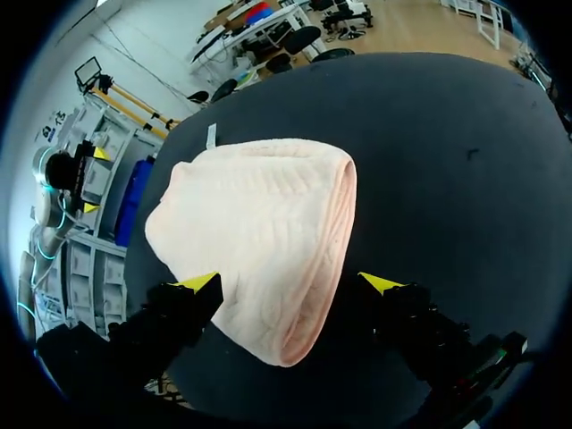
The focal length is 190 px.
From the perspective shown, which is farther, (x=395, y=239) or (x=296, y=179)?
(x=296, y=179)

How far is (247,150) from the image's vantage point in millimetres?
229

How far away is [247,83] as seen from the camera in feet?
5.304

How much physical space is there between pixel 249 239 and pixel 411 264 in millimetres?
138

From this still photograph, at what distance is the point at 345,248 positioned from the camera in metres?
0.142

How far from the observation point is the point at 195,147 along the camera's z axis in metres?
0.391

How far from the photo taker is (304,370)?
0.427 ft

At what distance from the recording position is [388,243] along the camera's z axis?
133 millimetres

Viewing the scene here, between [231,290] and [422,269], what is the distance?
160 millimetres

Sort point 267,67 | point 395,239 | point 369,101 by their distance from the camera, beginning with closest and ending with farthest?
point 395,239
point 369,101
point 267,67

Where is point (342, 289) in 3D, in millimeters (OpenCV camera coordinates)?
(43, 63, 141)

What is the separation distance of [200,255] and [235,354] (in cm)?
13.0

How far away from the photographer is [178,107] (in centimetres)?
176.8

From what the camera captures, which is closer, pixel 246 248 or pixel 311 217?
pixel 311 217

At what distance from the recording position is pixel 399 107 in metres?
0.157

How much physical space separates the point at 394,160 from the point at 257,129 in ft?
0.677

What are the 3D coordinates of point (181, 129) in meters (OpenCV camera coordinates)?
(-0.382, -0.294, 0.536)

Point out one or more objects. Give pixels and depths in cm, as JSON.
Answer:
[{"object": "towel", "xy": [258, 223], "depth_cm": 16.7}]
